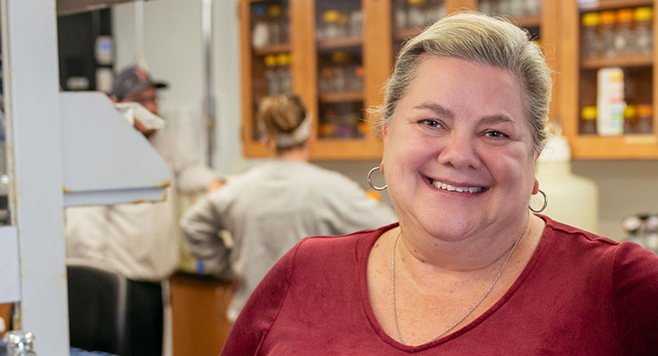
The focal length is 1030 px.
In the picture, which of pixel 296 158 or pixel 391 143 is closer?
pixel 391 143

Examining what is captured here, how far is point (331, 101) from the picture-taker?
4564 millimetres

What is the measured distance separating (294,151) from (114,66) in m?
2.28

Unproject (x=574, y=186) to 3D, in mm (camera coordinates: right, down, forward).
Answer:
(849, 31, 3629)

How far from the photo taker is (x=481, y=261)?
1339 millimetres

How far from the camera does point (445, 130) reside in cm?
133

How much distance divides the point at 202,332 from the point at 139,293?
1.09 m

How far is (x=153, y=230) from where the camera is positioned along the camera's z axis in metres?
4.30

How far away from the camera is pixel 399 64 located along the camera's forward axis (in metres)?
1.40

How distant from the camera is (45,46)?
1.69 meters

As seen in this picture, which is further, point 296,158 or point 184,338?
point 184,338

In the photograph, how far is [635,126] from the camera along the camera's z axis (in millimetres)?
3548

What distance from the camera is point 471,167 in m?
1.29

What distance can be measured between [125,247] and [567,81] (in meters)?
1.89

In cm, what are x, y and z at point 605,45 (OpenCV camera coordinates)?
(95, -46, 362)

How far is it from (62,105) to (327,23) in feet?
9.53

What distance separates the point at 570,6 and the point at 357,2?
1.07 metres

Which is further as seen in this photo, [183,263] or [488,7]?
[183,263]

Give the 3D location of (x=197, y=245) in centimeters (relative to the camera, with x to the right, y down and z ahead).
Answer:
(-51, 26, 397)

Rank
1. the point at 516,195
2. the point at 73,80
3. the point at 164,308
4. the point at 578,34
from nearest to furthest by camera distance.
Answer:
the point at 516,195 < the point at 578,34 < the point at 164,308 < the point at 73,80

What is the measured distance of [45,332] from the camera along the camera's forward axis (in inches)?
67.4

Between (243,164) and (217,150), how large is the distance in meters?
0.43

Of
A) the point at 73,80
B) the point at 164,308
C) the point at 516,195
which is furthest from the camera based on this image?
the point at 73,80
